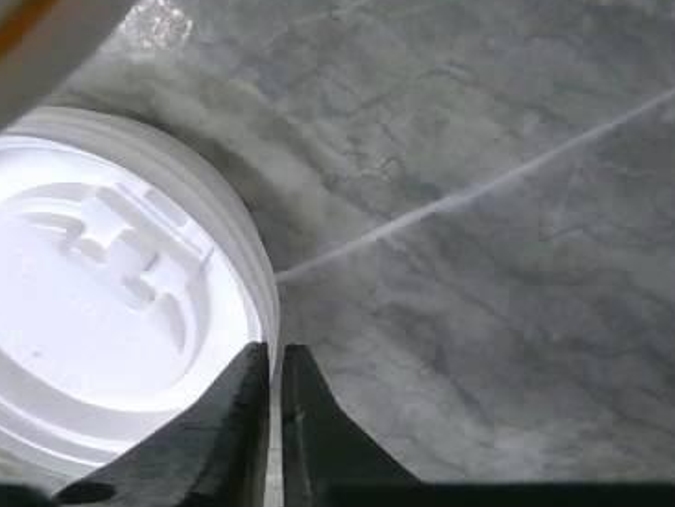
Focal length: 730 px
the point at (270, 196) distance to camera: 16cm
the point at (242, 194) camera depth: 16cm
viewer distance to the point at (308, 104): 15cm
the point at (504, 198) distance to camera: 16cm
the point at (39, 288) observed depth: 17cm
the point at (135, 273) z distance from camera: 17cm
